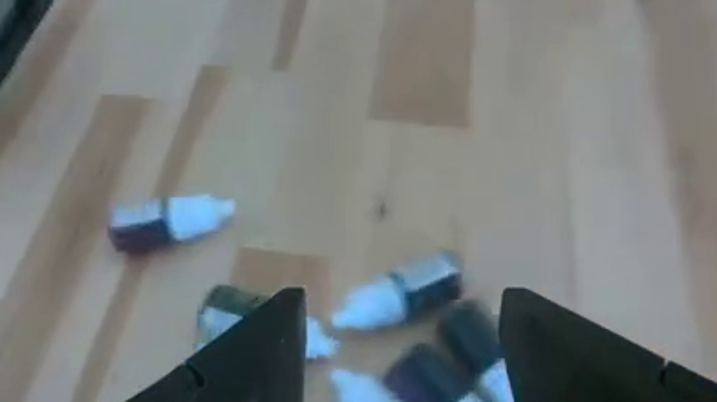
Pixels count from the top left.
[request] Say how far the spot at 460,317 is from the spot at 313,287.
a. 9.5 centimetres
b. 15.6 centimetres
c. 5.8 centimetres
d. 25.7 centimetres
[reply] c.
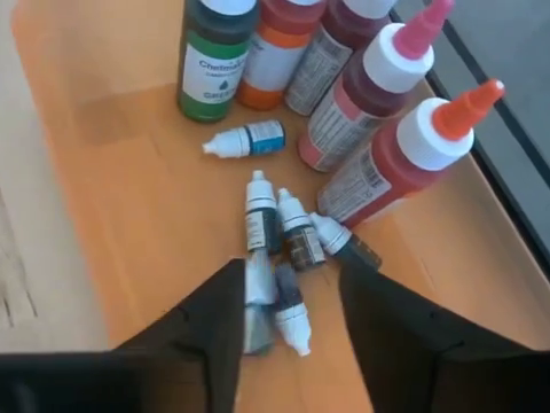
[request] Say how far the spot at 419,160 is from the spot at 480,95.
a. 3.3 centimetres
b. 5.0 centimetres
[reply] a.
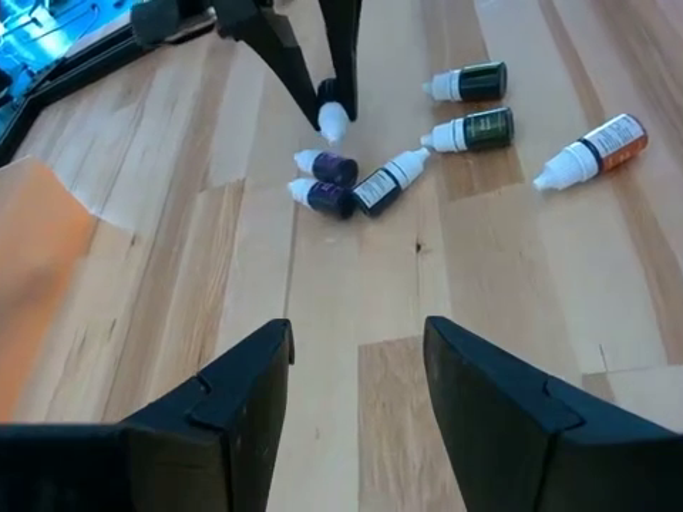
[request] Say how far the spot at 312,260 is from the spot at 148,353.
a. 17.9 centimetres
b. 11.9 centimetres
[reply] b.
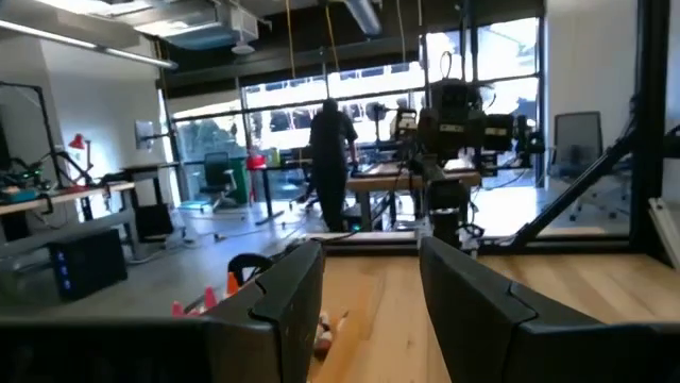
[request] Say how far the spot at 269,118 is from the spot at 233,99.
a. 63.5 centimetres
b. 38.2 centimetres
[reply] a.
